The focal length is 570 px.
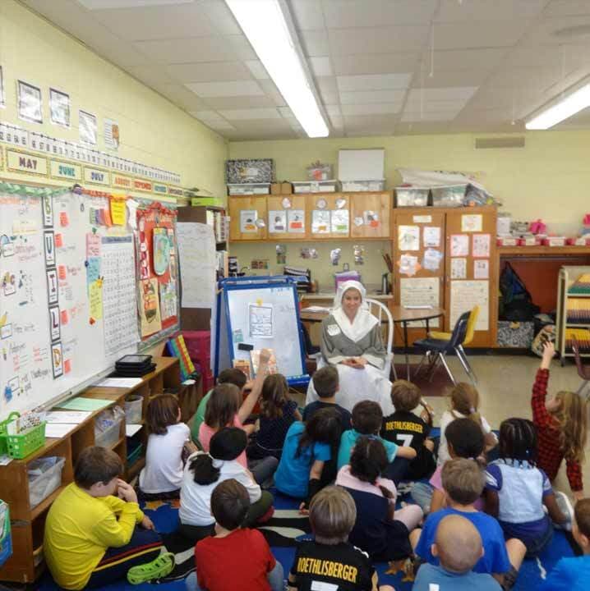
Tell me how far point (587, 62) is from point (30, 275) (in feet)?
14.0

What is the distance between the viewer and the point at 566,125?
23.1ft

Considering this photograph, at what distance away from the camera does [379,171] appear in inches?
286

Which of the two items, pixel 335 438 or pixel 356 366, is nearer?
pixel 335 438

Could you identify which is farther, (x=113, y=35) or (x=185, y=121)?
(x=185, y=121)

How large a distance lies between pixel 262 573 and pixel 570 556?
168 cm

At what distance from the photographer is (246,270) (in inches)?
311

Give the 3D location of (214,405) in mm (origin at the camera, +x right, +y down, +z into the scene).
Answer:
(-456, 619, 3188)

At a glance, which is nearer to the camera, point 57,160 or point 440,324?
point 57,160

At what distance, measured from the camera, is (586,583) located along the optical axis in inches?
65.7

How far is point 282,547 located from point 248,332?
219 cm

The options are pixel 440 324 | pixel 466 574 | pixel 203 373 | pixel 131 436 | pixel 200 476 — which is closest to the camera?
pixel 466 574

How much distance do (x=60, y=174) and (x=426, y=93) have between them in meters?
3.39

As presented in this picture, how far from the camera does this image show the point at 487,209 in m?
6.93

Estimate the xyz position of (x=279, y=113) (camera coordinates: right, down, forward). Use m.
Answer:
(-0.16, -1.92, 5.97)

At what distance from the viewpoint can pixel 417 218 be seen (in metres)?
7.05

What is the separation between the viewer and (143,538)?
269cm

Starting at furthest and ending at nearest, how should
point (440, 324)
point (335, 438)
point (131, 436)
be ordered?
point (440, 324), point (131, 436), point (335, 438)

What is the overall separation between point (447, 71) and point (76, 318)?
336 centimetres

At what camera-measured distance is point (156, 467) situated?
10.9 feet

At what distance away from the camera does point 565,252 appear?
694 centimetres

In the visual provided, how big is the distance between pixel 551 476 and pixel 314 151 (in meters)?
5.37

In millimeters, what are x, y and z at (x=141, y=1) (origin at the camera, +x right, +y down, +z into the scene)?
(-821, -1579, 3029)
